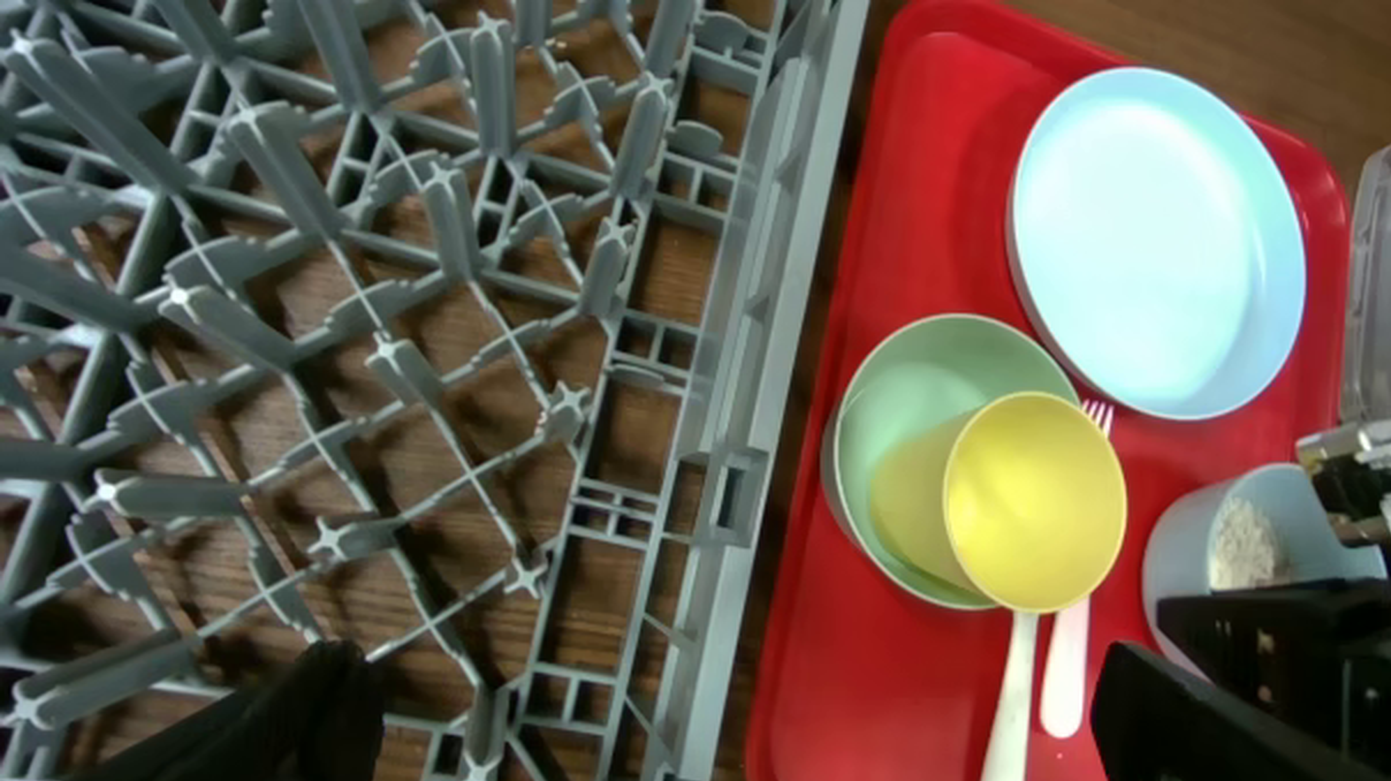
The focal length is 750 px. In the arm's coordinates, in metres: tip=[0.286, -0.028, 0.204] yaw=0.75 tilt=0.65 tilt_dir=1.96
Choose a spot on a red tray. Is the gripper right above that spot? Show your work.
Red tray: at (883, 666)
Where the gripper would land: (594, 572)
Error right in the image ≈ 0.128 m
Error up in the image ≈ -0.041 m
Image right, in the arm's axes = (cos(yaw), sin(yaw)) = (cos(0.75), sin(0.75)) = (0.732, 0.682)
Image up, in the arm's axes = (-sin(yaw), cos(yaw)) = (-0.682, 0.732)
Move = error right · image right + error up · image up = 0.128 · (0.732, 0.682) + (-0.041) · (-0.682, 0.732) = (0.122, 0.057) m
Target = tip + move = (0.286, -0.028) + (0.122, 0.057) = (0.408, 0.029) m
Distance to move = √(0.122² + 0.057²) = 0.135 m
Lined up (within 0.02 m)? 0.135 ≥ 0.02, so no
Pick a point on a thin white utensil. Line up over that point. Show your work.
Thin white utensil: at (1062, 699)
Where the gripper would land: (594, 572)
Error right in the image ≈ 0.216 m
Error up in the image ≈ -0.059 m
Image right, in the arm's axes = (cos(yaw), sin(yaw)) = (cos(0.75), sin(0.75)) = (0.732, 0.682)
Image up, in the arm's axes = (-sin(yaw), cos(yaw)) = (-0.682, 0.732)
Move = error right · image right + error up · image up = 0.216 · (0.732, 0.682) + (-0.059) · (-0.682, 0.732) = (0.198, 0.104) m
Target = tip + move = (0.286, -0.028) + (0.198, 0.104) = (0.484, 0.076) m
Distance to move = √(0.198² + 0.104²) = 0.224 m
Lined up before the move (within 0.02 m)? 0.224 ≥ 0.02, so no
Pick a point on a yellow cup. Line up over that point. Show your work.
Yellow cup: at (1000, 487)
Where the gripper would land: (594, 572)
Error right in the image ≈ 0.167 m
Error up in the image ≈ 0.037 m
Image right, in the arm's axes = (cos(yaw), sin(yaw)) = (cos(0.75), sin(0.75)) = (0.732, 0.682)
Image up, in the arm's axes = (-sin(yaw), cos(yaw)) = (-0.682, 0.732)
Move = error right · image right + error up · image up = 0.167 · (0.732, 0.682) + 0.037 · (-0.682, 0.732) = (0.097, 0.141) m
Target = tip + move = (0.286, -0.028) + (0.097, 0.141) = (0.383, 0.113) m
Distance to move = √(0.097² + 0.141²) = 0.171 m
Lined up before the move (within 0.02 m)? 0.171 ≥ 0.02, so no
